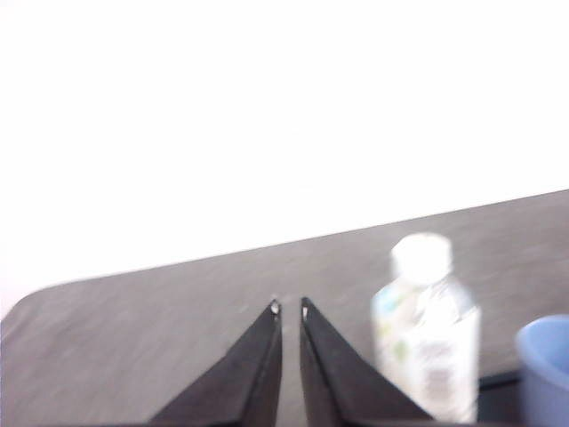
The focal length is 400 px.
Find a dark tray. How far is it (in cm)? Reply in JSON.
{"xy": [499, 400], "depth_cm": 39.8}
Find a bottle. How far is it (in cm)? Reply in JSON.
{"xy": [425, 315], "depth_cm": 25.9}
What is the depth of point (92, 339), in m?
0.57
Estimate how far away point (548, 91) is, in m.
0.79
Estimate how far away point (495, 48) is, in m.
0.73
